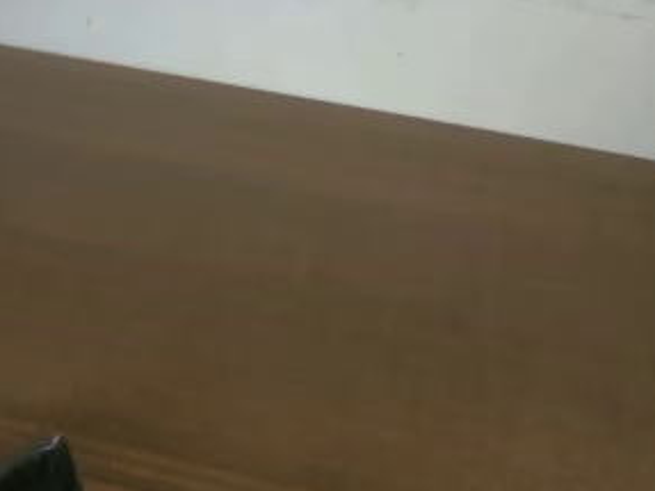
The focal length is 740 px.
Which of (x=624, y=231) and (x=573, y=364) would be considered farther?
(x=624, y=231)

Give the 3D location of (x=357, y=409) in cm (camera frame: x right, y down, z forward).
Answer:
(1.4, 7.4, 33.9)

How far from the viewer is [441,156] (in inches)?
22.29

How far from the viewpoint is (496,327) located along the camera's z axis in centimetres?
39.4

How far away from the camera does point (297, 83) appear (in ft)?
2.094

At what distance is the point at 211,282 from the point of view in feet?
1.356

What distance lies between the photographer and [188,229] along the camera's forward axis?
456 millimetres

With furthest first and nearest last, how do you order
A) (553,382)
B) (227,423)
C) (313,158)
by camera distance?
(313,158) → (553,382) → (227,423)

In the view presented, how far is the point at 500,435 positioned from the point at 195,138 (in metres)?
0.331

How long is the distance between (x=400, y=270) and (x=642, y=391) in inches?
5.86

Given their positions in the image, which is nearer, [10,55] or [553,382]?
[553,382]

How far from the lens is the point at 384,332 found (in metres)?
0.385

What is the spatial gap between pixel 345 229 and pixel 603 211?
191mm

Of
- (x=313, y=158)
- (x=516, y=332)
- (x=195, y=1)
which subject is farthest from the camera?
(x=195, y=1)

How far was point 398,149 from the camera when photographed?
572mm

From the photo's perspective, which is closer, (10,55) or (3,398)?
(3,398)

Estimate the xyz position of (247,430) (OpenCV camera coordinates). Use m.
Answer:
(-0.032, 0.078, 0.326)

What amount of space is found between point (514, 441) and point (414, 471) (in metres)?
0.050

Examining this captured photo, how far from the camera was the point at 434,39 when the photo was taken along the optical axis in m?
0.593

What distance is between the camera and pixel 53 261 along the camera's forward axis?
1.375ft

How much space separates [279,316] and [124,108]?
0.912ft

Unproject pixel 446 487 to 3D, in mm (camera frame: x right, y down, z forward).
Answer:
(49, 99, 304)

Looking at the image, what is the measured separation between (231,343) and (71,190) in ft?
0.583
